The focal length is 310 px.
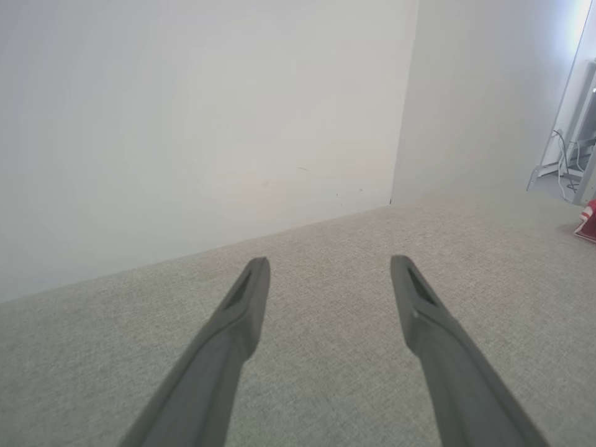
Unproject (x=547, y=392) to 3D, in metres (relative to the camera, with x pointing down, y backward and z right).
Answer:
(0.096, -0.156, 0.140)

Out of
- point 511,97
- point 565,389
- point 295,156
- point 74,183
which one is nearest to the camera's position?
point 565,389

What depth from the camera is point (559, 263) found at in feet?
0.88

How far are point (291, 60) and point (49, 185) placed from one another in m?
0.36

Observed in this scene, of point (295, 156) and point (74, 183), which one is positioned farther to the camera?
point (295, 156)

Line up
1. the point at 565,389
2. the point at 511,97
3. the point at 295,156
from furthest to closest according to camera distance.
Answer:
the point at 511,97
the point at 295,156
the point at 565,389

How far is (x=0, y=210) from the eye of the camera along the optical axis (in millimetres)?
375

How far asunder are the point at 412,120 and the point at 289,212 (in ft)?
1.19

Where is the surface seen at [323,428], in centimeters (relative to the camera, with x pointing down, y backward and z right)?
(9.8, -14.8, 1.2)

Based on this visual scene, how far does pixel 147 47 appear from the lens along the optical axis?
0.38 m

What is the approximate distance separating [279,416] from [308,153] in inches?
18.13

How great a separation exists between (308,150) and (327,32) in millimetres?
194

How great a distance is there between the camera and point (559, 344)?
0.18 metres

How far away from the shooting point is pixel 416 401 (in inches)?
6.15

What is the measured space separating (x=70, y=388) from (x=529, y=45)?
124.3 cm

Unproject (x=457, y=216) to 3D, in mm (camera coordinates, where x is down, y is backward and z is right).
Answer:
(-9, -361, 199)

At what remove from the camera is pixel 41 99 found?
352mm

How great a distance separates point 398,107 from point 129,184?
521 mm

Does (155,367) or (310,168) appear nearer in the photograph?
(155,367)

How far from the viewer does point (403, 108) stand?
2.104 feet

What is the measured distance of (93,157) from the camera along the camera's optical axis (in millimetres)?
400

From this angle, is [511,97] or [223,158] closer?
[223,158]

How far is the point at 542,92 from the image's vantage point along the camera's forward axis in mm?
985
